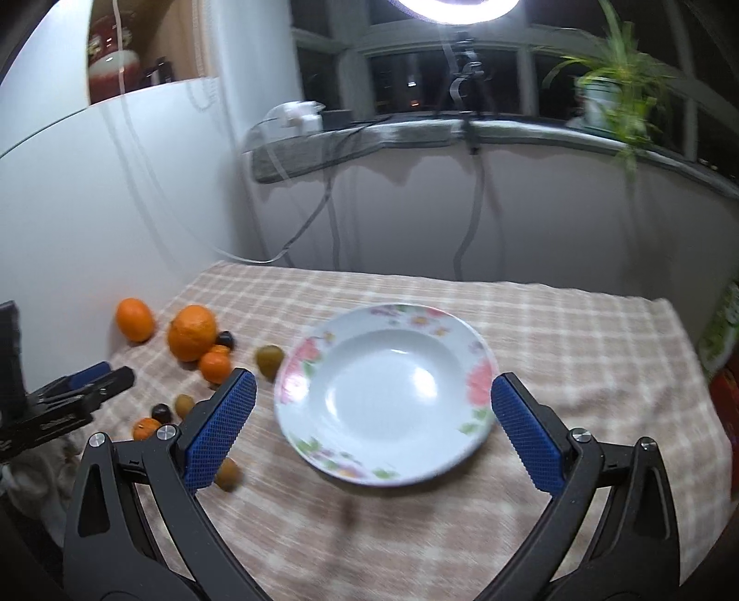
Which is more close to camera, the plate at pixel column 295, row 370 or the surface at column 312, row 181? Use a full sentence.

Between the plate at pixel column 295, row 370 and the surface at column 312, row 181, the lens is nearest to the plate at pixel column 295, row 370.

Is it the surface at column 396, row 190 or the surface at column 392, row 366 that's farther from the camera? Use a full sentence.

Between the surface at column 396, row 190 and the surface at column 392, row 366, the object deeper in the scene is the surface at column 396, row 190.

How far does the camera sit from the surface at column 153, row 228, in centimetres? Use a full sentence.

The camera is separated from the surface at column 153, row 228 by 38.4 cm.

